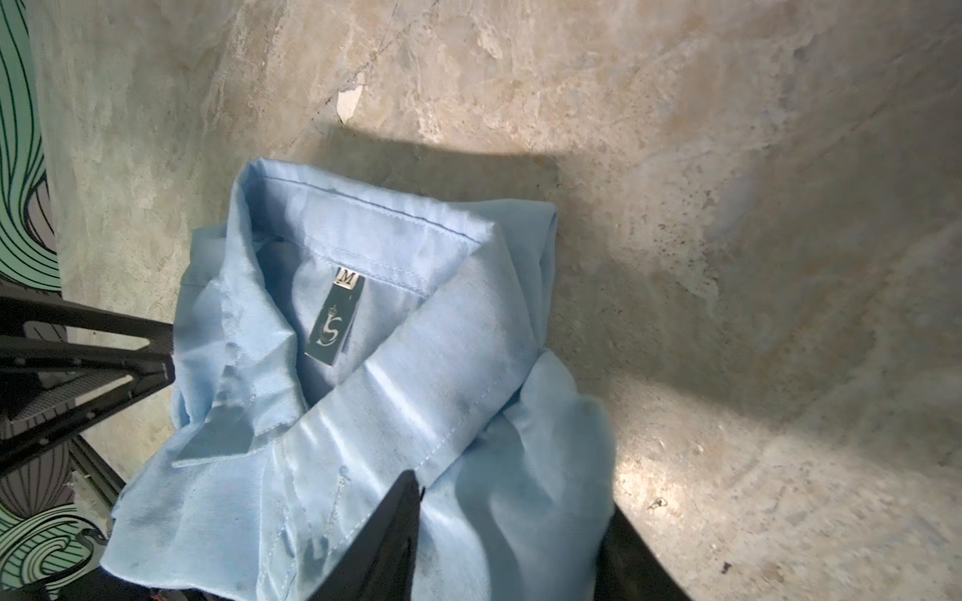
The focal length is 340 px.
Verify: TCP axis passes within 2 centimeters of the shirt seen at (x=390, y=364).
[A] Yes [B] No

B

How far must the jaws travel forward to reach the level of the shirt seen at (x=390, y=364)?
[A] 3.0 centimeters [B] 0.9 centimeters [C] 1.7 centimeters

A

